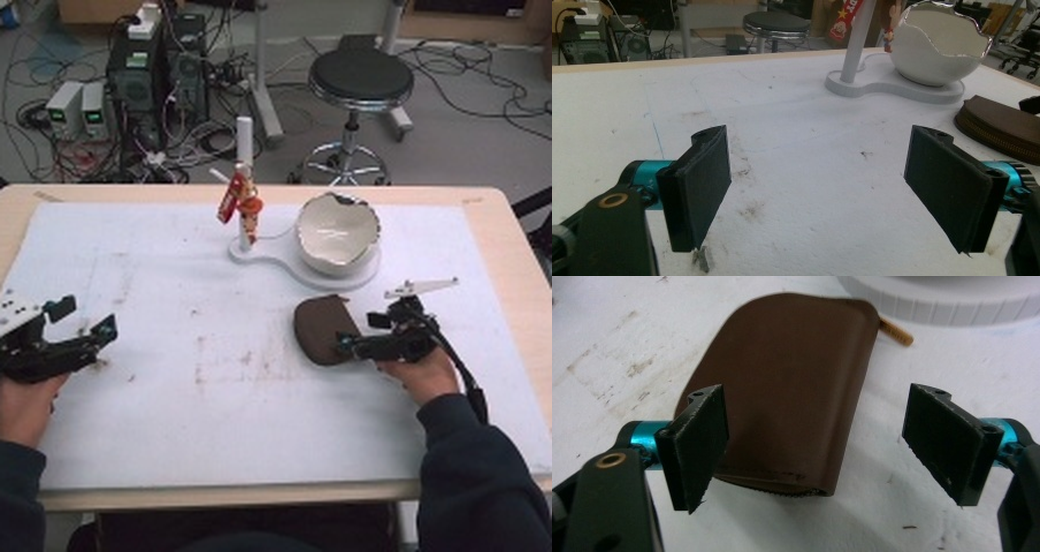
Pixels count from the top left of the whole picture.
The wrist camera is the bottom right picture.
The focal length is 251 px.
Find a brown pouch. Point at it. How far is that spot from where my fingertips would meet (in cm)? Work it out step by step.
Where the fingertips would meet: pixel (815, 428), depth ≈ 11.2 cm
Brown pouch: pixel (794, 384), depth ≈ 11.0 cm
Forward = object depth - fingertip depth = 11.0 - 11.2 = -0.2 cm
Right of the fingertips ≈ -0.9 cm
Down from the fingertips ≈ -1.9 cm
Distance = √(forward² + right² + down²) = √((-0.2)² + (-0.9)² + (-1.9)²) = 2.1 cm
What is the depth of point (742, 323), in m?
0.134
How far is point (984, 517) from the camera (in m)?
0.095
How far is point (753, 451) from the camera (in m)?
0.101
